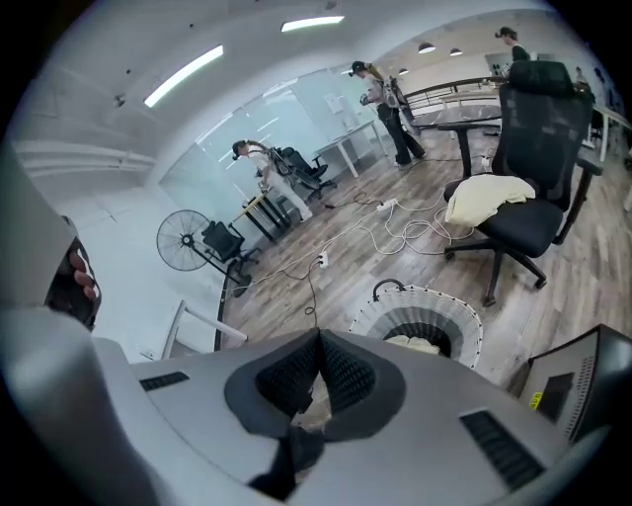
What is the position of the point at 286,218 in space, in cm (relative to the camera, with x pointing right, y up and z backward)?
(-68.8, 84.3, -314.3)

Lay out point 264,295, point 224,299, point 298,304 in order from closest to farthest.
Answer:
1. point 298,304
2. point 264,295
3. point 224,299

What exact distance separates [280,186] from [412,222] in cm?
193.9

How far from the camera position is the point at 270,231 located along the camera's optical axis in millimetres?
3299

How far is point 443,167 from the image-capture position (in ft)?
4.995

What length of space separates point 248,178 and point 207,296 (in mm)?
2607

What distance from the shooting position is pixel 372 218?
5.308 feet

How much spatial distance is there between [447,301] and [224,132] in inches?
169.48

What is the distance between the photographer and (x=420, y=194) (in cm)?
145.6

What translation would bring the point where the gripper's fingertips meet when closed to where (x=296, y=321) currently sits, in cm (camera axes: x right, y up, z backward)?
(-18.3, -50.8, -112.8)

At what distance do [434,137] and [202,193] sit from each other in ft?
17.929

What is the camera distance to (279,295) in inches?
62.26

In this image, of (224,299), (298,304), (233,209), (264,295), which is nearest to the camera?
(298,304)

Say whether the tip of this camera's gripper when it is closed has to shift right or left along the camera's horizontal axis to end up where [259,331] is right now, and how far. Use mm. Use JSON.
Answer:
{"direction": "left", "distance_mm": 600}

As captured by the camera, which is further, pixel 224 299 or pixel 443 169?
pixel 224 299

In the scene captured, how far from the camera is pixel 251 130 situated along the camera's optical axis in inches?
101.54

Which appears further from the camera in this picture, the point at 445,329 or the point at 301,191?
the point at 301,191

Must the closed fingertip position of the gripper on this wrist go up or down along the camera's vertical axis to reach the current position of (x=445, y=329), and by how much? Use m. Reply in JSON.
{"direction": "down", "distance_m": 0.259}

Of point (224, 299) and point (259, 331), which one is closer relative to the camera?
point (259, 331)

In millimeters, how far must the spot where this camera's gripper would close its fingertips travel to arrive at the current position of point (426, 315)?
683

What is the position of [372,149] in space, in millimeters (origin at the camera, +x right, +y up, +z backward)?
(1671, 3318, -3837)

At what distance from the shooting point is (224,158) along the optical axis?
2594mm

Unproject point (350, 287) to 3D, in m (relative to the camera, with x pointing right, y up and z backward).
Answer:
(0.259, -0.242, -1.187)

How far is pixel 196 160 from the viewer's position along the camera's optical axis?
2.346 meters

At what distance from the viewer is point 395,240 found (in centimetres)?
124.2

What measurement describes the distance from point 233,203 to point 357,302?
3.350 metres

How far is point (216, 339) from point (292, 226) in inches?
85.40
